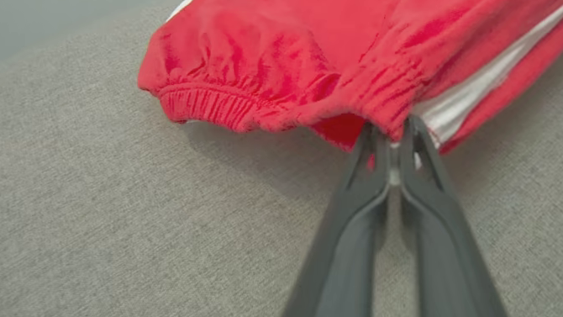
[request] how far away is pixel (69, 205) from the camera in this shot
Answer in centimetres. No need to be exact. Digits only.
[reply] 24
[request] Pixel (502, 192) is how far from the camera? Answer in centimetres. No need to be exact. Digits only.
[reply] 19
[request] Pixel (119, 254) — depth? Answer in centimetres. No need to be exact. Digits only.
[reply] 21
